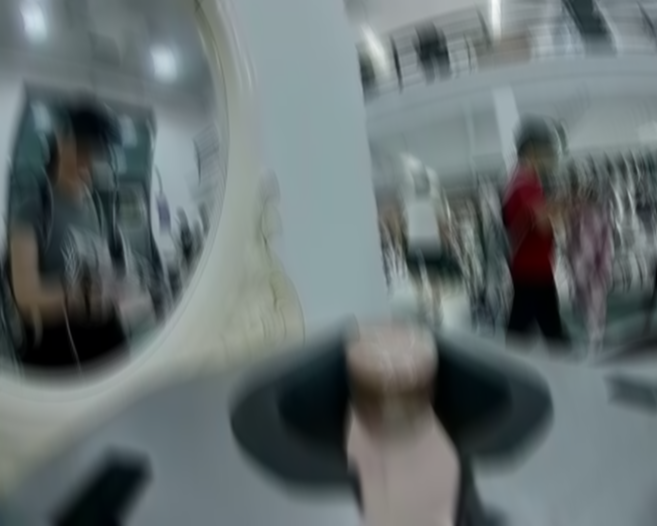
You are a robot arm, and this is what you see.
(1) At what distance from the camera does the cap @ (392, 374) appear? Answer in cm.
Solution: Roughly 8.3 centimetres.
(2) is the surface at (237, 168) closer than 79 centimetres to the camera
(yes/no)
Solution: Yes.
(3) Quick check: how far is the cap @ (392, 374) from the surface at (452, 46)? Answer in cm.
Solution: Roughly 361.0 centimetres.
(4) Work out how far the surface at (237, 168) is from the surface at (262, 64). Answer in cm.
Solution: Roughly 23.2 centimetres.
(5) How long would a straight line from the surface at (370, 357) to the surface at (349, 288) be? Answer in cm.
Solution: Roughly 52.2 centimetres.
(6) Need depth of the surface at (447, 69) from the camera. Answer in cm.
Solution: Roughly 163.5 centimetres.
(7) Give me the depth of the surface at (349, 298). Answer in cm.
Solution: Roughly 60.7 centimetres.
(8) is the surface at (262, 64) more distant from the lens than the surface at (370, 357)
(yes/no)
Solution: Yes.
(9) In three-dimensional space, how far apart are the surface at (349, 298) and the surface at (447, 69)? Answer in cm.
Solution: Roughly 271.7 centimetres.
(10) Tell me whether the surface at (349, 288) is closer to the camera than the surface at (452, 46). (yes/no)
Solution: Yes.
